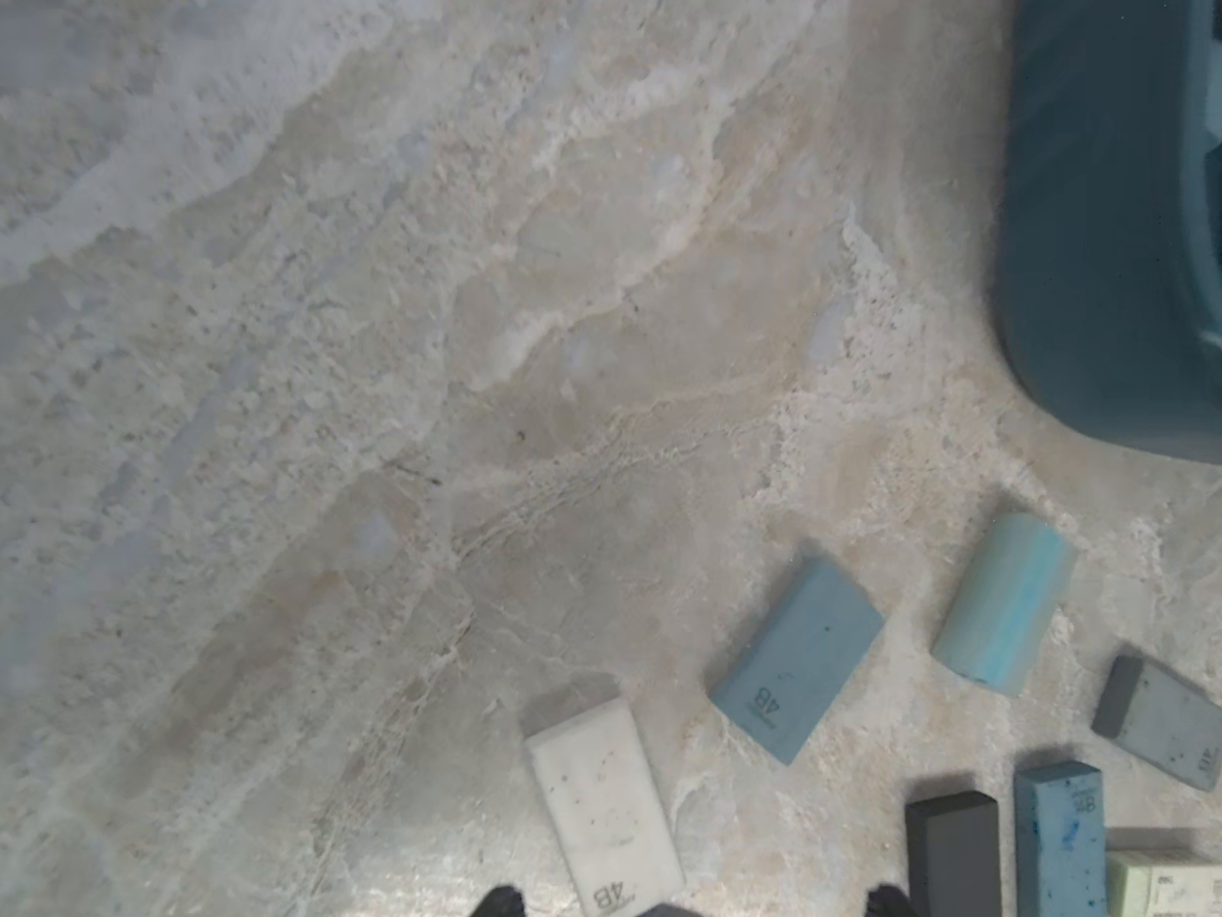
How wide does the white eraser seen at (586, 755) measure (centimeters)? That'd be about 2.4 cm.
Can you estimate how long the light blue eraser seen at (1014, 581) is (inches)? I'd put the light blue eraser seen at (1014, 581) at 1.7 in.
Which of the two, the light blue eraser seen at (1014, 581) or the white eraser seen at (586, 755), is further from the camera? It would be the light blue eraser.
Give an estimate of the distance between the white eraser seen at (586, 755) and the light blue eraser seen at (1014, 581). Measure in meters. It's about 0.119 m.
